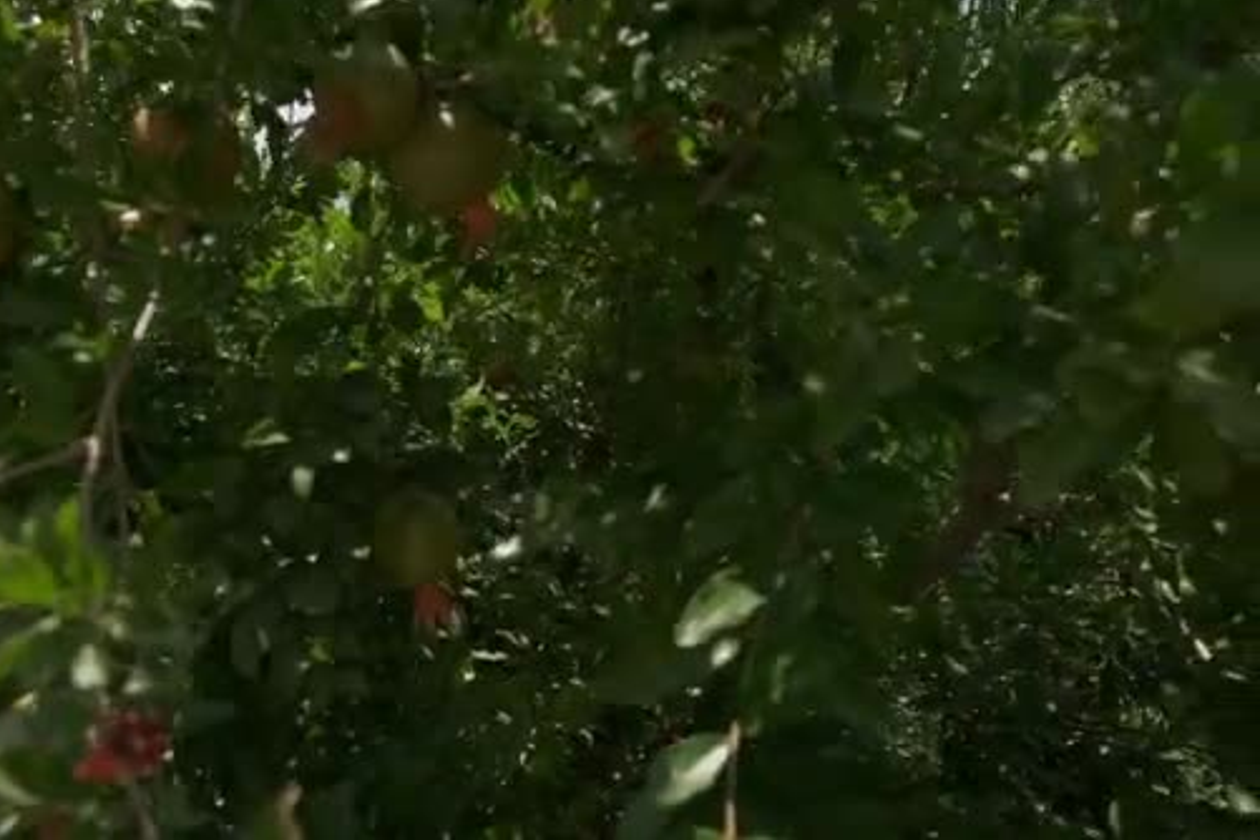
Question: Jaw opening for the tree branch at (111, 411)? I need it in m.
Answer: Approx. 0.01 meters

Question: If I'm looking through this camera, how far away is the hanging fruit cluster at (408, 134)? I need it in m.
Answer: Approx. 1.50 meters

Question: Estimate the true distance between the hanging fruit cluster at (408, 134) and the tree branch at (111, 411). I need it in m.
Answer: Approx. 0.28 meters

